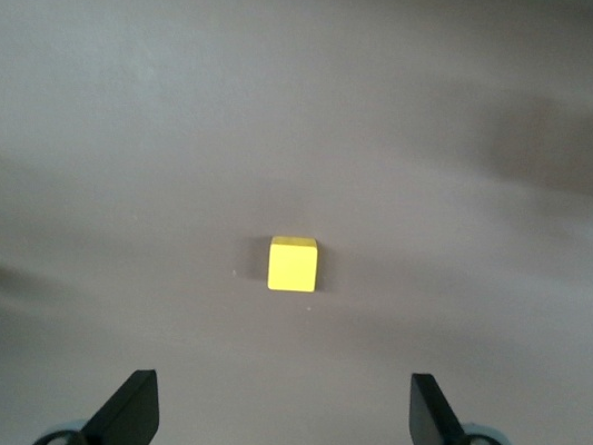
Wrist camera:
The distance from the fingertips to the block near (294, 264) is 29.6 cm.
